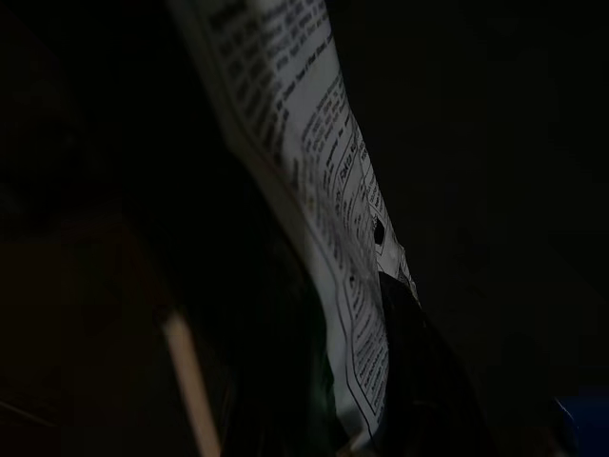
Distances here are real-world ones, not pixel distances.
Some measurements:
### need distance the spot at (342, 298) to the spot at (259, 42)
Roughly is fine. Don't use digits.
Four centimetres.

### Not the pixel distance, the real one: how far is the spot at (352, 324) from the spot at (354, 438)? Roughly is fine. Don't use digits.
Two centimetres.

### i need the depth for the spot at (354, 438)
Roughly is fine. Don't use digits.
Six centimetres.

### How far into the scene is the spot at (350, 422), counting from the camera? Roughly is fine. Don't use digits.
Six centimetres.

